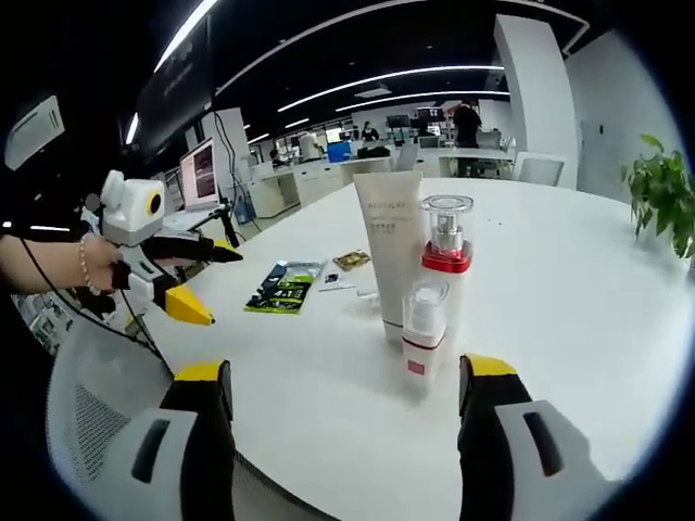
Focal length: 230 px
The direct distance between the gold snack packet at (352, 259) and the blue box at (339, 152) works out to 271 cm.
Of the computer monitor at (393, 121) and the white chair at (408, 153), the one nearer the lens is the white chair.
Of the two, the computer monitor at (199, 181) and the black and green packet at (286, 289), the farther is the computer monitor.
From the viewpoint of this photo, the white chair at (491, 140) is 283 cm away.
